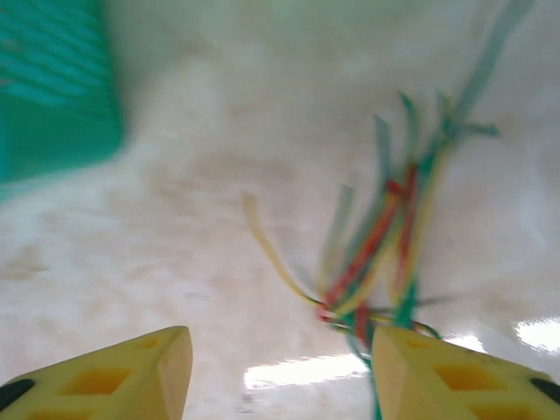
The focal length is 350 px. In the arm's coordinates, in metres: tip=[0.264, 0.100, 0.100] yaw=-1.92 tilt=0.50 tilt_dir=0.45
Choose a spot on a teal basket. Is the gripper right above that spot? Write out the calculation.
Teal basket: pixel (61, 122)
Spot straight below the gripper: (347, 261)
Offset right in the picture ≈ -0.131 m
Offset up in the picture ≈ 0.073 m
Picture right, in the arm's axes = (cos(yaw), sin(yaw)) = (cos(-1.92), sin(-1.92)) = (-0.342, -0.940)
Picture up, in the arm's axes = (-sin(yaw), cos(yaw)) = (0.940, -0.342)
Move = offset right * picture right + offset up * picture up = -0.131 * (-0.342, -0.940) + 0.073 * (0.940, -0.342) = (0.113, 0.098) m
New position = tip + move = (0.264, 0.100) + (0.113, 0.098) = (0.377, 0.198) m
Length of the move = sqrt(0.113^2 + 0.098^2) = 0.150 m
Lined up (within 0.02 m)? 0.150 >= 0.02, so no
